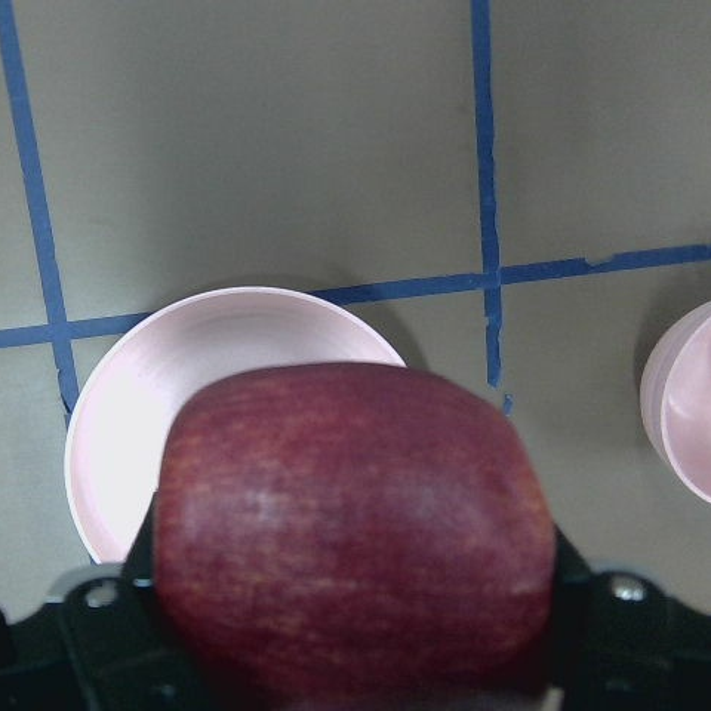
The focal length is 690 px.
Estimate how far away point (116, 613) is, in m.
0.10
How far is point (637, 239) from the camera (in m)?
0.39
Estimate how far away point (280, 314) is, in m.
0.37
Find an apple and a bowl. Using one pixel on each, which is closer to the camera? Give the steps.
Apple: pixel (354, 525), depth ≈ 10.7 cm
Bowl: pixel (696, 393), depth ≈ 41.0 cm
Comparison: 10.7 < 41.0
Answer: apple
